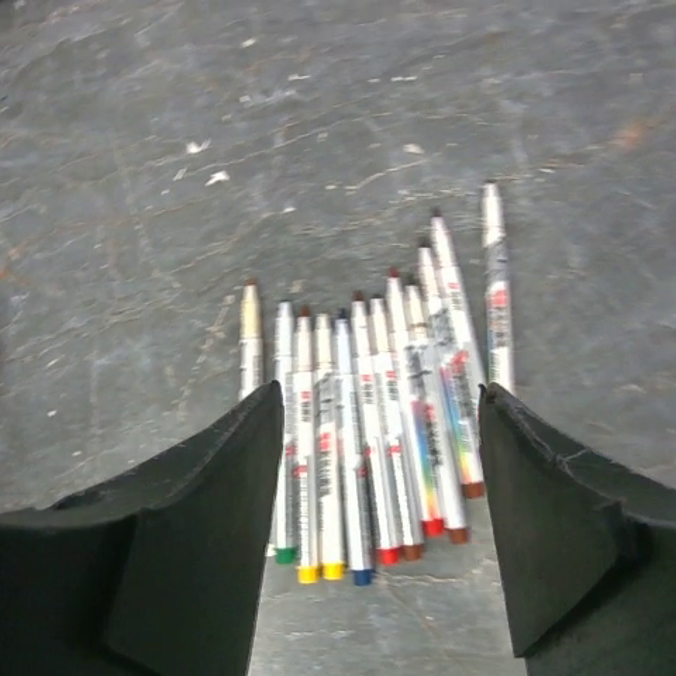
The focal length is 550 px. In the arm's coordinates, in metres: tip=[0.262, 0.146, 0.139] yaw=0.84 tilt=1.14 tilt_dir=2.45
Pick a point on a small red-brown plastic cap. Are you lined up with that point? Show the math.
Small red-brown plastic cap: pixel (458, 534)
Going straight down, the gripper lands at: (399, 436)
Gap right in the image ≈ 0.027 m
Gap up in the image ≈ -0.045 m
Image right, in the arm's axes = (cos(yaw), sin(yaw)) = (cos(0.84), sin(0.84)) = (0.667, 0.745)
Image up, in the arm's axes = (-sin(yaw), cos(yaw)) = (-0.745, 0.667)
Move = gap right × image right + gap up × image up = 0.027 × (0.667, 0.745) + (-0.045) × (-0.745, 0.667) = (0.052, -0.010) m
New position = tip + move = (0.262, 0.146) + (0.052, -0.010) = (0.314, 0.136) m
Distance to move = √(0.052² + (-0.010)²) = 0.053 m
Lined up (within 0.02 m)? 0.053 ≥ 0.02, so no
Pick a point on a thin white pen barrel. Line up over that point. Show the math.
Thin white pen barrel: pixel (348, 407)
Going straight down, the gripper lands at: (399, 436)
Gap right in the image ≈ -0.025 m
Gap up in the image ≈ 0.015 m
Image right, in the arm's axes = (cos(yaw), sin(yaw)) = (cos(0.84), sin(0.84)) = (0.667, 0.745)
Image up, in the arm's axes = (-sin(yaw), cos(yaw)) = (-0.745, 0.667)
Move = gap right × image right + gap up × image up = -0.025 × (0.667, 0.745) + 0.015 × (-0.745, 0.667) = (-0.028, -0.009) m
New position = tip + move = (0.262, 0.146) + (-0.028, -0.009) = (0.234, 0.137) m
Distance to move = √((-0.028)² + (-0.009)²) = 0.029 m
Lined up before moving (within 0.02 m)? 0.029 ≥ 0.02, so no
